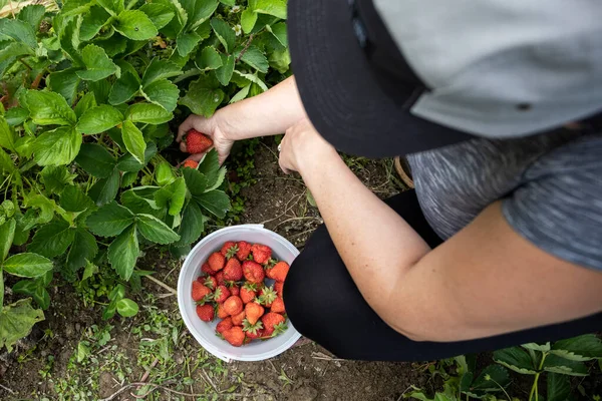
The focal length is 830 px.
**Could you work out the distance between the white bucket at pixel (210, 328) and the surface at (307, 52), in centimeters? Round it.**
65

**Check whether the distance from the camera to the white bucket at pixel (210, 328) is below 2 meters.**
Yep.

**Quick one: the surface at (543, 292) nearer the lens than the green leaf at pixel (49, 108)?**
Yep.

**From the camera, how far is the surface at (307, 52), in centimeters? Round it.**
90

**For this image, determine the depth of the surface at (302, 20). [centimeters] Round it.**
91

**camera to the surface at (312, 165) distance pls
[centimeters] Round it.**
113

